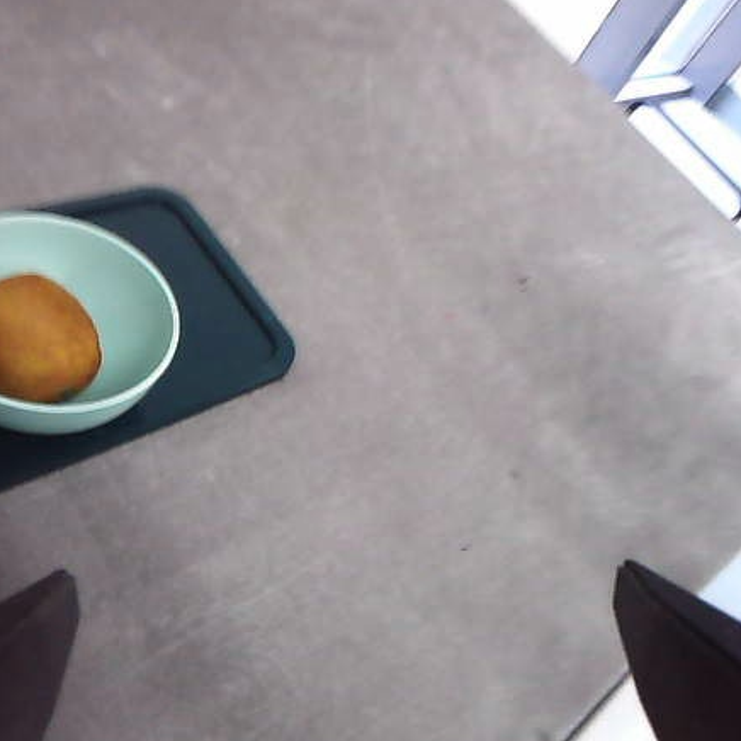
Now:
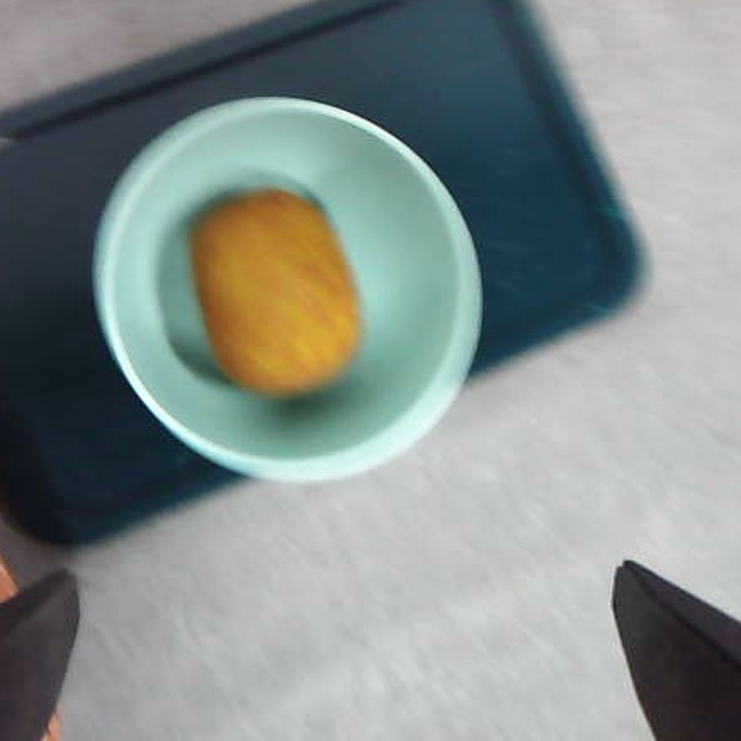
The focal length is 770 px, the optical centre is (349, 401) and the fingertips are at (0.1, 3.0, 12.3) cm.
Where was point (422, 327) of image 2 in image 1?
[148, 353]
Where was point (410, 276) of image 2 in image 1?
[138, 330]
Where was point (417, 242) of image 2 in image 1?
[141, 307]
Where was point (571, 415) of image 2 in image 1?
[262, 436]
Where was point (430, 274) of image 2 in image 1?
[152, 324]
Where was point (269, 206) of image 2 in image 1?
[29, 277]
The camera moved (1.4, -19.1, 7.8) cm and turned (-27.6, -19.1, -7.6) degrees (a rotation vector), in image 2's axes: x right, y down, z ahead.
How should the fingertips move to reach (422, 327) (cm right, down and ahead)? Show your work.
Match in image 1: (148, 353)
Lens distortion: small
Without the rotation = (148, 353) rotated by (27.6, 19.1, 7.6) degrees = (439, -72)
Parallax in y = -72 - 327 = -399 px
Pixels from centre = -72 - 401 = -473 px
Depth = (focal length * move down - pixels from centre * move ahead) / parallax = (770 * (-19.1) - (-473) * 7.8) / (-399) = (-14707 - (-3689.4)) / (-399) = -11017.6 / (-399) = 27.6 cm
Right of the camera = (x - centre x) * depth / focal length = (422 - 349) * 27.6 / 770 = 2.6 cm
Down from the camera = (y - centre y) * depth / focal length = (327 - 401) * 27.6 / 770 = -2.7 cm
Offset = (right, down, depth) - fingertips = (2.6, -2.7, 27.6) - (0.1, 3.0, 12.3) = (2.5, -5.7, 15.3) cm
Between the fingers? no
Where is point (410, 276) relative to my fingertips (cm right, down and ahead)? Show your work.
Match in image 1: (138, 330)
Lens distortion: small
Without the rotation = (138, 330) rotated by (27.6, 19.1, 7.6) degrees = (431, -104)
Parallax in y = -104 - 276 = -380 px
Pixels from centre = -104 - 401 = -505 px
Depth = (focal length * move down - pixels from centre * move ahead) / parallax = (770 * (-19.1) - (-505) * 7.8) / (-380) = (-14707 - (-3939)) / (-380) = -10768 / (-380) = 28.3 cm
Right of the camera = (x - centre x) * depth / focal length = (410 - 349) * 28.3 / 770 = 2.2 cm
Down from the camera = (y - centre y) * depth / focal length = (276 - 401) * 28.3 / 770 = -4.6 cm
Offset = (right, down, depth) - fingertips = (2.2, -4.6, 28.3) - (0.1, 3.0, 12.3) = (2.1, -7.6, 16.0) cm
Between the fingers? no
